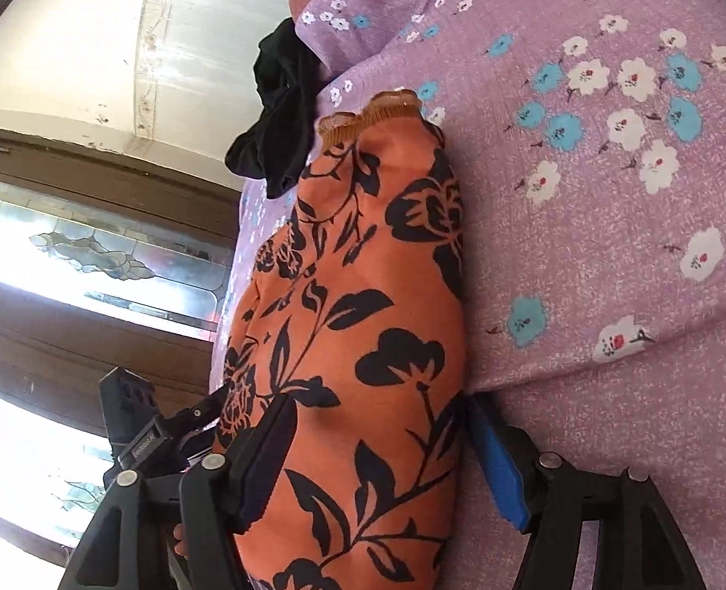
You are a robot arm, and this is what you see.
Measured from the camera, point [344, 339] is 12.1 cm away.
In the real scene, point [136, 427] and point [504, 529] are separated by 29.1 cm, point to point.
The z-distance from the camera to point [382, 312] is 11.8 cm.
For point [175, 105] versus point [136, 418], closer to the camera is point [136, 418].
Looking through the camera, point [504, 529] is about 8.6 cm away.
The distance from the camera to point [136, 427] is 21.6 cm.
The segment joining point [136, 418] and point [382, 312] has a length of 26.6 cm.
